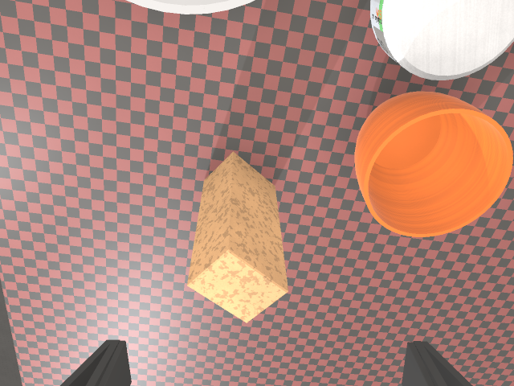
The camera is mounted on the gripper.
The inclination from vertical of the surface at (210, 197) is 0 deg.
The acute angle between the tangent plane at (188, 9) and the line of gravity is 88 deg.
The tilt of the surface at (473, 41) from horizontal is 0 deg.
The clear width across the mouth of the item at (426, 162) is 8 centimeters.
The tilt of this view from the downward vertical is 32 deg.
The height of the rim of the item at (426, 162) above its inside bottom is 6 centimeters.
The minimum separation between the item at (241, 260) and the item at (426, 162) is 6 centimeters.
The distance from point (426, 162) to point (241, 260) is 17 centimeters.
